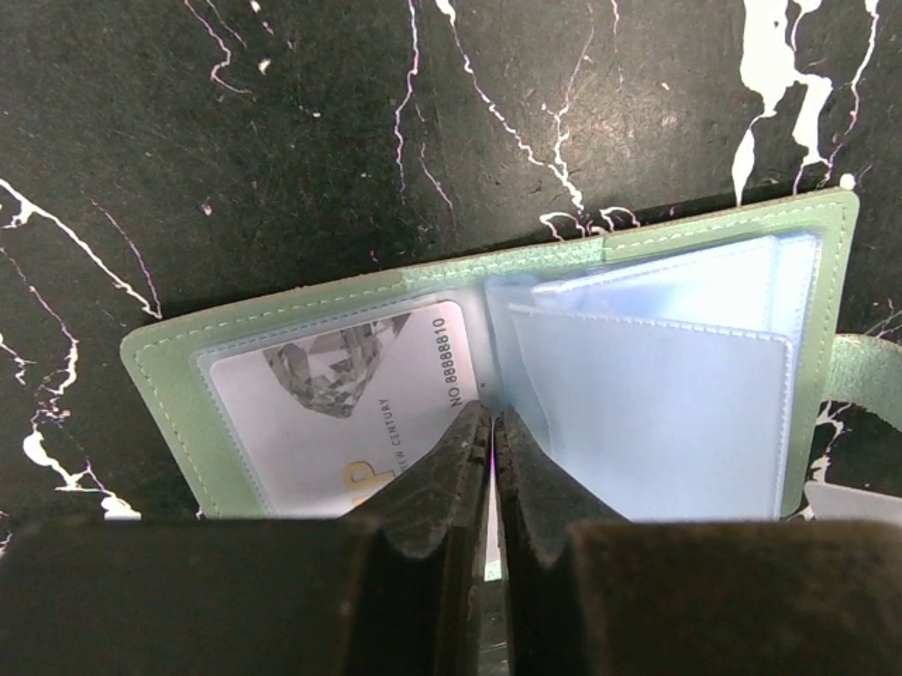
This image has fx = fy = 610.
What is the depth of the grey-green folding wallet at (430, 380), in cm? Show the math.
Actual size ≈ 17.9 cm
Edge pixels: (146, 402), (900, 346)
Apparent size = √((900 - 146)² + (402 - 346)²) = 756 px
Depth = focal length × actual size / apparent size = 610 × 17.9 / 756 = 14.4 cm
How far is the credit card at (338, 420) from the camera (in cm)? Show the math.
Actual size ≈ 5.6 cm
Edge pixels: (241, 446), (475, 384)
Apparent size = √((475 - 241)² + (446 - 384)²) = 242 px
Depth = focal length × actual size / apparent size = 610 × 5.6 / 242 = 14.1 cm
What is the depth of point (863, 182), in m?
0.136
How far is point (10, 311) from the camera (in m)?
0.120
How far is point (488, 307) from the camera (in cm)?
13.4
